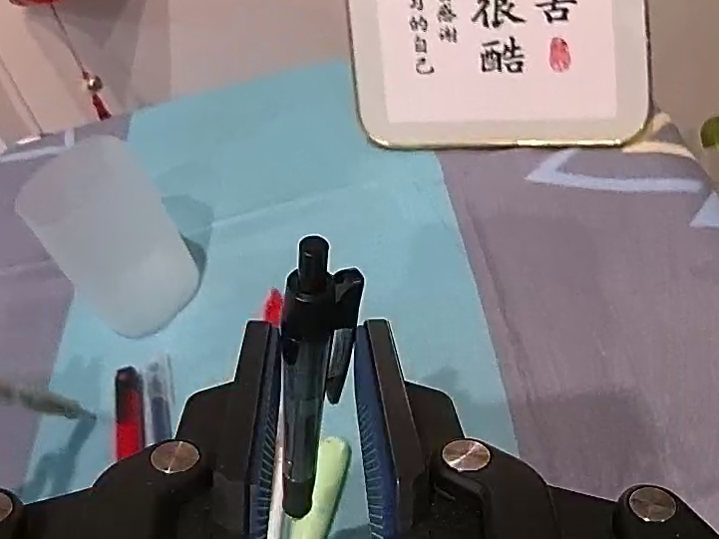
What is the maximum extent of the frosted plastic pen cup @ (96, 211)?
approx. 0.116 m
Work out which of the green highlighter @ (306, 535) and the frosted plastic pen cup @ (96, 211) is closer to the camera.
the green highlighter
